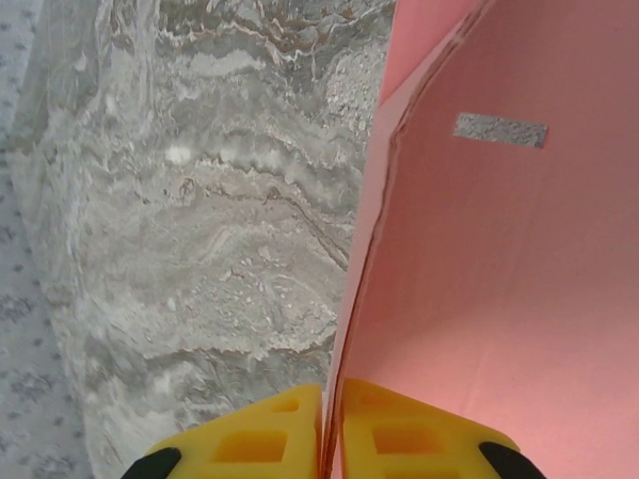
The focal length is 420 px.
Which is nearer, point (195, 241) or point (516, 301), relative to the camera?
point (516, 301)

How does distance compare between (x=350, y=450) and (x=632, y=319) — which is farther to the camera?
(x=632, y=319)

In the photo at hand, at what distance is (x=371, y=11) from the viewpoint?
0.541 ft

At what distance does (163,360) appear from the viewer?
341 mm

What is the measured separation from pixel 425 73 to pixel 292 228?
100mm

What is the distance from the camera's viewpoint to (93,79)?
1.181 ft

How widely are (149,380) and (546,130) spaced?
0.36 meters

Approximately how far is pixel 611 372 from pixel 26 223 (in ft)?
2.26

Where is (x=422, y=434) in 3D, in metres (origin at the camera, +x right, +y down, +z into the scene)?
(0.018, 0.033, 0.070)

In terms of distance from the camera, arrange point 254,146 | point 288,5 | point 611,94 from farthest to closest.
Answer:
1. point 254,146
2. point 288,5
3. point 611,94

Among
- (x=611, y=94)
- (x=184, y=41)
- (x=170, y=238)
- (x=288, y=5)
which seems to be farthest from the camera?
(x=170, y=238)

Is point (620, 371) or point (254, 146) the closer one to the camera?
point (620, 371)

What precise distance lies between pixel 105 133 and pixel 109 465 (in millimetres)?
384

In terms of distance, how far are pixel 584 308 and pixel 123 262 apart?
351 millimetres

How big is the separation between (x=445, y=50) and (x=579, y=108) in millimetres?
47

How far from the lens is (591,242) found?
13.4cm

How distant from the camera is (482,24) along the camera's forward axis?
0.446 feet

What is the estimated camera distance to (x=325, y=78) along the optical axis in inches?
7.32

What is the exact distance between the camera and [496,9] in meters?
0.13

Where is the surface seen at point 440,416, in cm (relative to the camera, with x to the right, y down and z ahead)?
(2.1, 3.1, 7.2)

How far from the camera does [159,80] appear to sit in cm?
28.4

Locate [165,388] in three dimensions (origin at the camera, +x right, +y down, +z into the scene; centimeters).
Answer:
(-12.9, 12.5, 34.8)

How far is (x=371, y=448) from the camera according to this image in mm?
63
